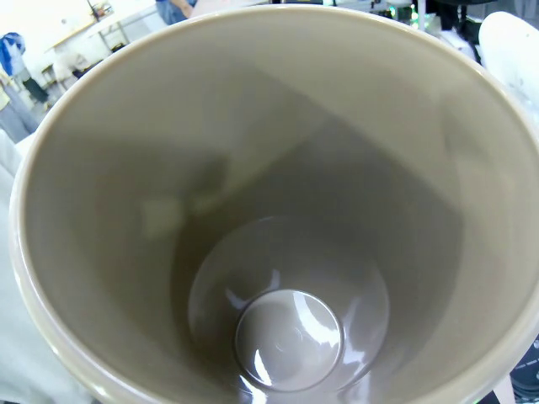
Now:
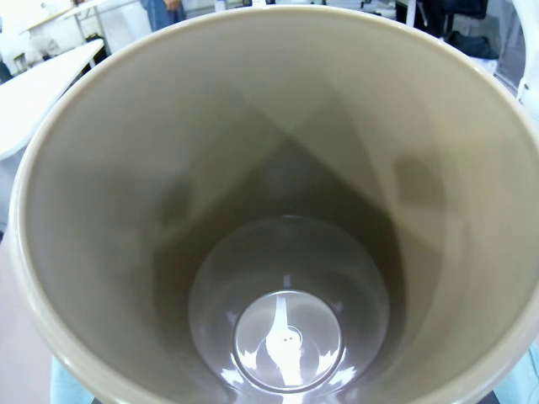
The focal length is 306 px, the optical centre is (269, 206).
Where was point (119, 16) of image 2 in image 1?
[141, 26]
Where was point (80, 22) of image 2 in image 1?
[104, 37]
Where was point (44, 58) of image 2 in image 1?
[73, 73]
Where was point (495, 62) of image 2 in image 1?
hidden
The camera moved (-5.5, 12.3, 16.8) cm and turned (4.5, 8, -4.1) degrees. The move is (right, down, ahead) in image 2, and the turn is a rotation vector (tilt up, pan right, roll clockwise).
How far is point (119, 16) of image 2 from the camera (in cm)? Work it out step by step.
Same point in image 1: (141, 26)
Lens distortion: too large to triangulate
Depth by eye ~ 226.4 cm
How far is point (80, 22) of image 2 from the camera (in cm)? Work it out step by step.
Same point in image 1: (104, 37)
Lens distortion: too large to triangulate
Depth by eye ~ 222.9 cm
